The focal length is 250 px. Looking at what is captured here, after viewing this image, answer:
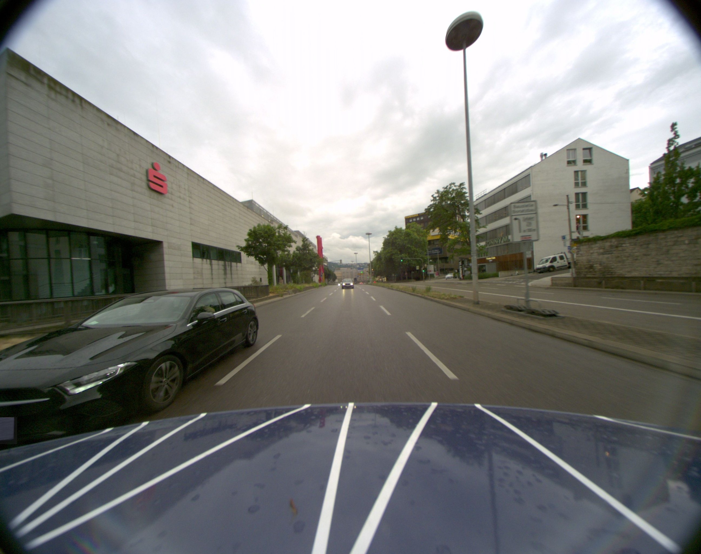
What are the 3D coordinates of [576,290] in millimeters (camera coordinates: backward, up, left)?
(-16073, -724, -14640)

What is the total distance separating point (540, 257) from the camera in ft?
122

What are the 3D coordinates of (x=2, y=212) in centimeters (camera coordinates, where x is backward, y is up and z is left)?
(-1117, 306, 1583)

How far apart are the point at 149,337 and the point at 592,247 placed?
29.6 m

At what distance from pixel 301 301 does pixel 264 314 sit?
564cm

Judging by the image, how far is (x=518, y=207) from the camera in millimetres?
9239

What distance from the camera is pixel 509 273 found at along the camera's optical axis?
37.6 meters

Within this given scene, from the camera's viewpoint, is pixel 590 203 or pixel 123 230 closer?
pixel 123 230

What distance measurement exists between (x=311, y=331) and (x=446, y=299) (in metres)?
8.38

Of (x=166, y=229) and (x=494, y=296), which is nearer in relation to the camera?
(x=494, y=296)

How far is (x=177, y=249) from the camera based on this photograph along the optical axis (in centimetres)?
2104

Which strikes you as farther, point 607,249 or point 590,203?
point 590,203

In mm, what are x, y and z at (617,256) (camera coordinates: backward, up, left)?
(-19108, 1832, -20620)

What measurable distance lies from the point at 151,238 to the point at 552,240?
49.1 meters

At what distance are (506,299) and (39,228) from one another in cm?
2509

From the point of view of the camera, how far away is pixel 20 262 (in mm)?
14767

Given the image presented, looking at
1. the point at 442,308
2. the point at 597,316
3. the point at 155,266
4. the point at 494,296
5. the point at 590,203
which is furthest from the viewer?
the point at 590,203

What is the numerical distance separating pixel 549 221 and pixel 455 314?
1548 inches

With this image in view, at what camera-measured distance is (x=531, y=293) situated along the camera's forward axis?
605 inches

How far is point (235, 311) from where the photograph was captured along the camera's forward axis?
5.24 meters

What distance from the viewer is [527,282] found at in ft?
79.6

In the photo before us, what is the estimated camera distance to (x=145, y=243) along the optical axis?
19801 mm

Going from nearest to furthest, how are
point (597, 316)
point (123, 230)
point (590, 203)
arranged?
1. point (597, 316)
2. point (123, 230)
3. point (590, 203)
